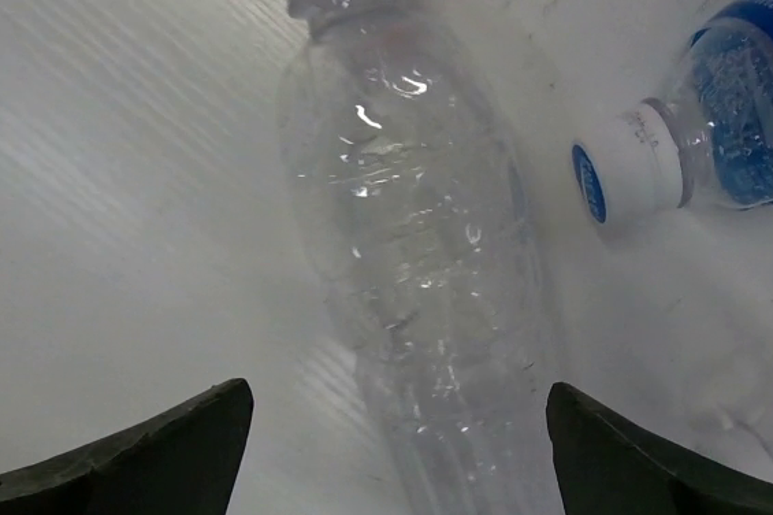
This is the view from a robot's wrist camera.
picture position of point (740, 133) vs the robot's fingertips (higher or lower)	Higher
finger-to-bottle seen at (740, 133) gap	0.116 m
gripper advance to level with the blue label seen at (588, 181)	0.048 m
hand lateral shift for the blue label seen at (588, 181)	Right: 0.054 m
